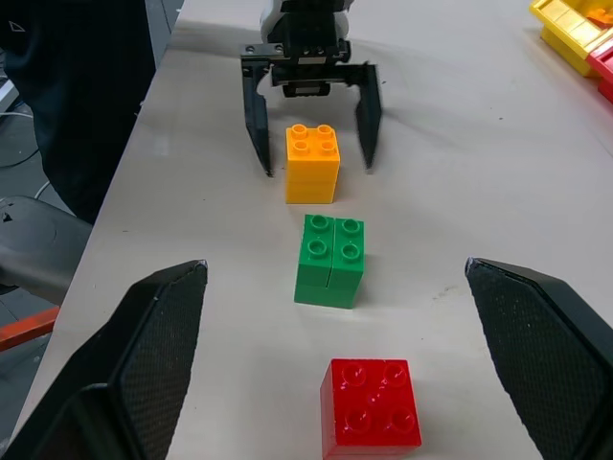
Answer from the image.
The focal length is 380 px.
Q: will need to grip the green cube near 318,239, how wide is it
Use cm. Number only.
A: 1.4
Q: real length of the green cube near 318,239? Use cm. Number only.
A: 3.4
